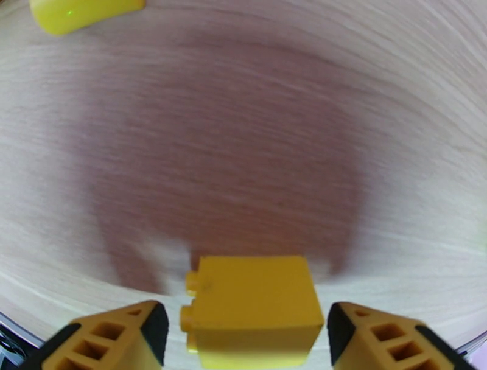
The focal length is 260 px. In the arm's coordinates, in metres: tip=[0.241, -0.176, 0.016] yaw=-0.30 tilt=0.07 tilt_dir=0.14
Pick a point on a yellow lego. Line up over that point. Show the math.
Yellow lego: at (254, 316)
Going straight down, the gripper lands at: (252, 315)
Gap right in the picture ≈ -0.001 m
Gap up in the picture ≈ 0.022 m
Picture right, in the arm's axes = (cos(yaw), sin(yaw)) = (cos(-0.30), sin(-0.30)) = (0.955, -0.296)
Picture up, in the arm's axes = (-sin(yaw), cos(yaw)) = (0.296, 0.955)
Move = gap right * picture right + gap up * picture up = -0.001 * (0.955, -0.296) + 0.022 * (0.296, 0.955) = (0.006, 0.021) m
Target = tip + move = (0.241, -0.176) + (0.006, 0.021) = (0.247, -0.155) m
Distance to move = sqrt(0.006^2 + 0.021^2) = 0.022 m
Already lined up (within 0.02 m)? 0.022 >= 0.02, so no
